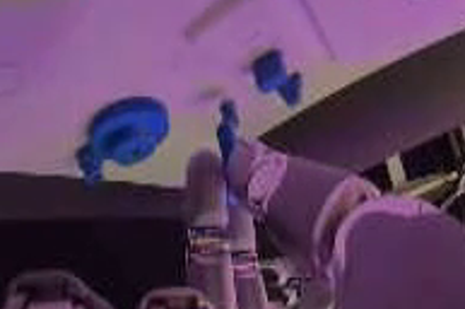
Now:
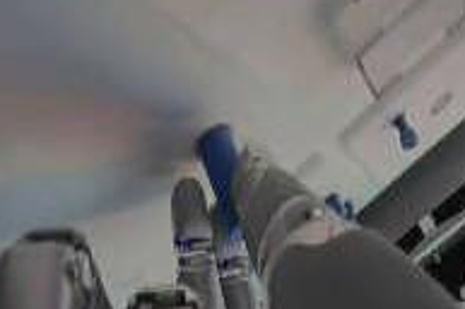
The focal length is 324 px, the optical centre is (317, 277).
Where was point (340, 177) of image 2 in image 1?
[287, 28]
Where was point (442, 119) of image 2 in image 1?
[425, 9]
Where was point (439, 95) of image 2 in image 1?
out of view
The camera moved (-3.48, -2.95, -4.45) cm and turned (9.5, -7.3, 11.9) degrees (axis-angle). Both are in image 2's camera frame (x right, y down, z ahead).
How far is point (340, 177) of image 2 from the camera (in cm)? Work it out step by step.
Match in image 1: (287, 28)
Lens distortion: too large to triangulate
Estimated depth ≈ 25.9 cm
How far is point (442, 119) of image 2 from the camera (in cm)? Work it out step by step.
Match in image 1: (425, 9)
Lens distortion: too large to triangulate
Estimated depth ≈ 27.9 cm
